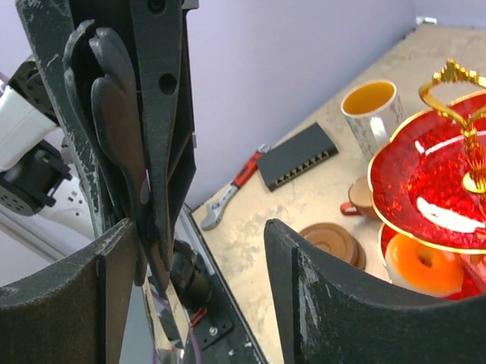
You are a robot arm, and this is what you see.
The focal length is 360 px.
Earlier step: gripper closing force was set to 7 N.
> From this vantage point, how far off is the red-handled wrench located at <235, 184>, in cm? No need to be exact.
Approximately 82 centimetres.
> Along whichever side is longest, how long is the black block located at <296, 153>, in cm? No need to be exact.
Approximately 16 centimetres.
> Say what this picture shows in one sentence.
A wrist-camera view of a table with a tiered red stand holding a donut, a mug, a red-handled tool and a black block, with black gripper fingers in front and another robot arm at the left.
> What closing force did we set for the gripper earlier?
It was 7 N
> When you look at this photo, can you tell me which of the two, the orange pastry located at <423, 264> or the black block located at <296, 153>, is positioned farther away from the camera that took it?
The black block.
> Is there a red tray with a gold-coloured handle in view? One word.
Yes
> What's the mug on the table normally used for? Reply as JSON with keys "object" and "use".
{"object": "mug", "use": "holding drinks"}
